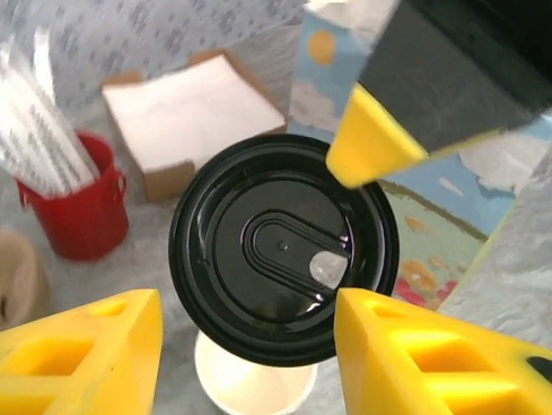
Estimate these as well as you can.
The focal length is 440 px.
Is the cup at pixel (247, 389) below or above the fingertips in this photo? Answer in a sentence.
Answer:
The cup at pixel (247, 389) appears below the fingertips in the photo.
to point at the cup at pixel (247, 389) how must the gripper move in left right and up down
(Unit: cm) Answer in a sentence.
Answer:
To point right at the cup at pixel (247, 389), I need to shift 0.2 centimetres right and 21.9 centimetres down.
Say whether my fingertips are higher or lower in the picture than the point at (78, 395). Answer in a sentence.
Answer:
In the picture, the fingertips appear higher than the point at (78, 395).
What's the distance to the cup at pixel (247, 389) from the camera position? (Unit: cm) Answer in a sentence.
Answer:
From where the picture was taken, the cup at pixel (247, 389) is about 31.3 centimetres away.
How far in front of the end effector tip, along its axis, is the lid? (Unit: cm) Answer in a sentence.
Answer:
To be level with the lid, the gripper must still advance 8.3 centimetres.
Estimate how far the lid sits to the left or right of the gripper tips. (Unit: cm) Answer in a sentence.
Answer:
Seen from the wrist camera, the lid is offset from the fingertips by 1.0 centimetres right.
